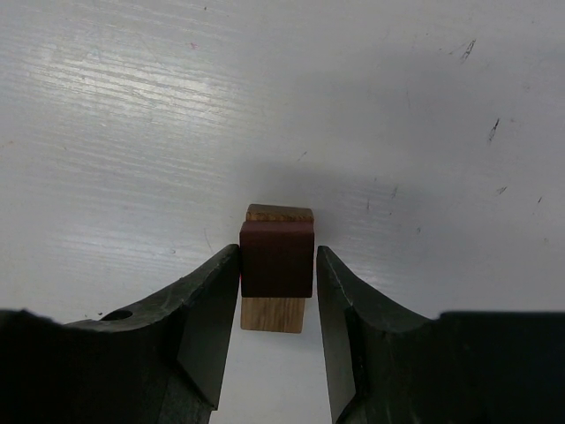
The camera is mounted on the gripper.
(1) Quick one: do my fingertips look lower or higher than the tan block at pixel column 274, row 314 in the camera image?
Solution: higher
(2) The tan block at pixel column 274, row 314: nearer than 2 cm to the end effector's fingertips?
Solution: no
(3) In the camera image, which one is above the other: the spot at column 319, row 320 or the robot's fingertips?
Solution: the robot's fingertips
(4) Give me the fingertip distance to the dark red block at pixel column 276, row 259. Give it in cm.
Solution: approximately 0.7 cm
